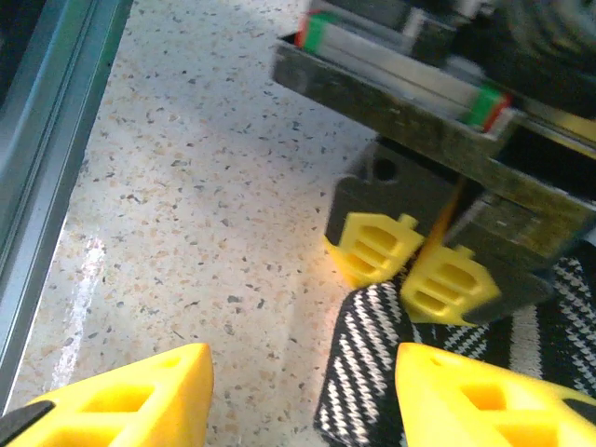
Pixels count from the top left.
Which one is closer up, the surface at <62, 244> or the surface at <307, 141>?
the surface at <62, 244>

For this image, determine the depth of the surface at <396, 295>. Give it in mm.
Depth: 120 mm.

Find the distance between the surface at <407, 78> and the camera. Give it in mm.
That's 65 mm.

